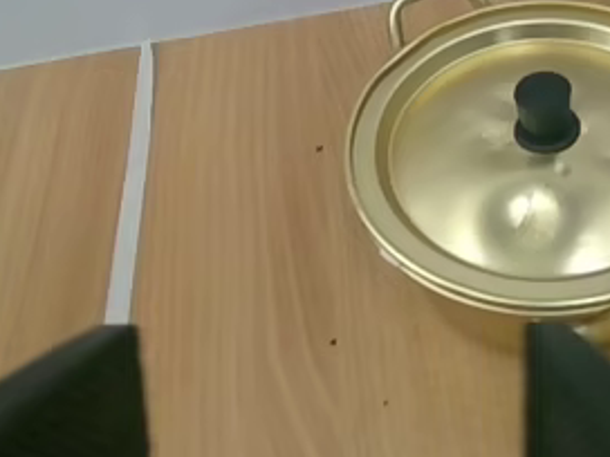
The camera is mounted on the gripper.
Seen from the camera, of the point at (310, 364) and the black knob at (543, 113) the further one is the point at (310, 364).
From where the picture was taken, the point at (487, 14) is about 40.6 centimeters away.
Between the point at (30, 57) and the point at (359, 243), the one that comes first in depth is the point at (359, 243).
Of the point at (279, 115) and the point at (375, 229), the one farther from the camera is the point at (279, 115).
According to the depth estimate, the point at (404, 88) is 39.3 centimeters from the camera.
